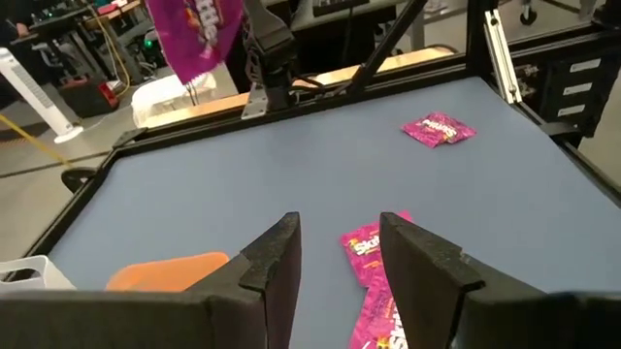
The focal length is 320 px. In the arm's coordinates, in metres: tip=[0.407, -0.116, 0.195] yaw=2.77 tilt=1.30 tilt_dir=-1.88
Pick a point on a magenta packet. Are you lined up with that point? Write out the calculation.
Magenta packet: pixel (437, 129)
Going straight down, the gripper lands: below the image
Error right in the image ≈ 0.136 m
Error up in the image ≈ 0.333 m
Image right, in the arm's axes = (cos(yaw), sin(yaw)) = (cos(2.77), sin(2.77)) = (-0.932, 0.363)
Image up, in the arm's axes = (-sin(yaw), cos(yaw)) = (-0.363, -0.932)
Move = error right · image right + error up · image up = 0.136 · (-0.932, 0.363) + 0.333 · (-0.363, -0.932) = (-0.248, -0.261) m
Goal = tip + move = (0.407, -0.116) + (-0.248, -0.261) = (0.159, -0.377) m
Length of the move = √((-0.248)² + (-0.261)²) = 0.360 m
Lined up (within 0.02 m)? 0.360 ≥ 0.02, so no
